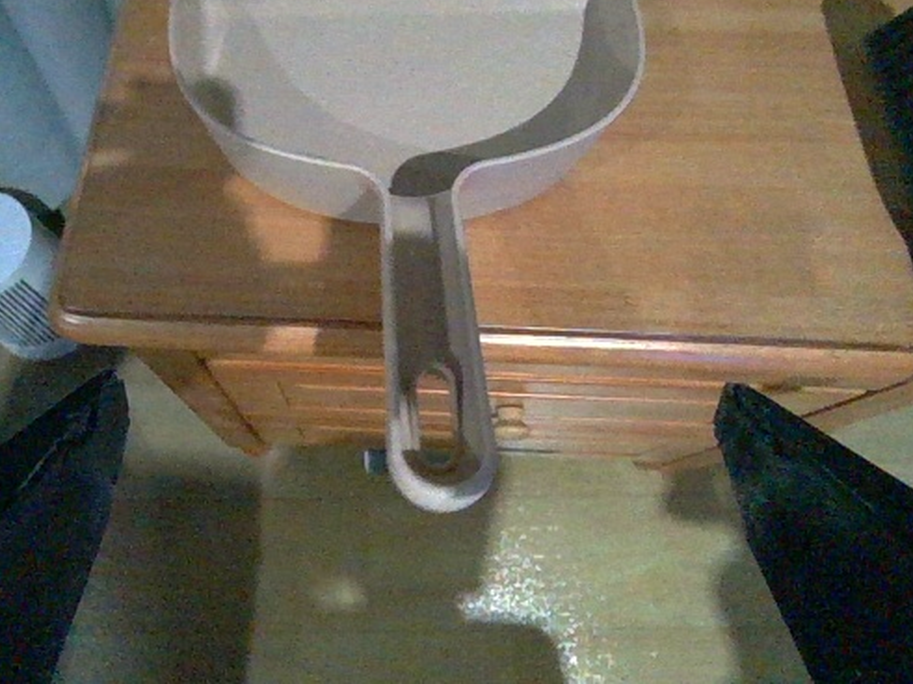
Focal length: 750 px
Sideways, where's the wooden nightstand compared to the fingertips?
right by 182 millimetres
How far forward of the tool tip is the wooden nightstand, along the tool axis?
around 226 millimetres
